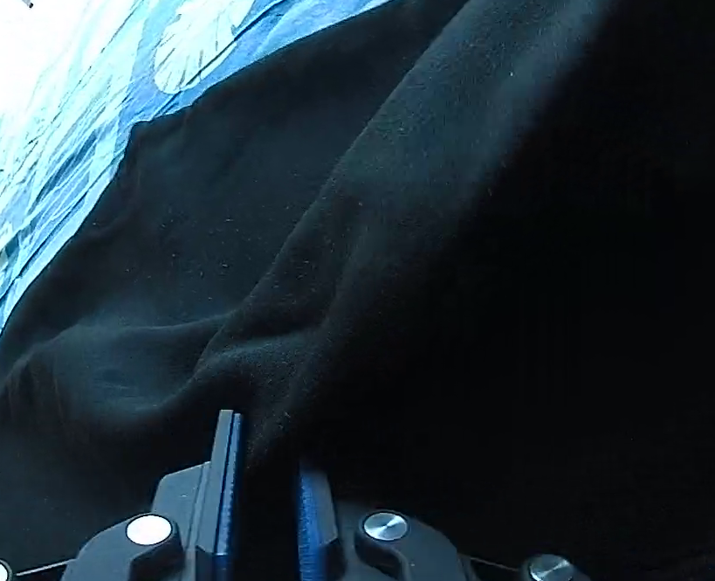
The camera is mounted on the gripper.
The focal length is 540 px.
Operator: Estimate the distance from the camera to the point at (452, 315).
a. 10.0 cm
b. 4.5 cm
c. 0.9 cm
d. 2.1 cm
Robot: a
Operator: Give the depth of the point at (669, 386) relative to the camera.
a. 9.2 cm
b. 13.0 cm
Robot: a
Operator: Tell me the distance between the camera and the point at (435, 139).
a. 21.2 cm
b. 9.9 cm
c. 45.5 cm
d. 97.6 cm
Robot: b
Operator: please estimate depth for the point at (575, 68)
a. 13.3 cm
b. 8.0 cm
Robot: b
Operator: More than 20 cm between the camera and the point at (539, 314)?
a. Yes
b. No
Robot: b
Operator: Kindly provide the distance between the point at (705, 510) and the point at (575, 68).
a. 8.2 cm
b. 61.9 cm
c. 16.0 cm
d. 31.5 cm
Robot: a
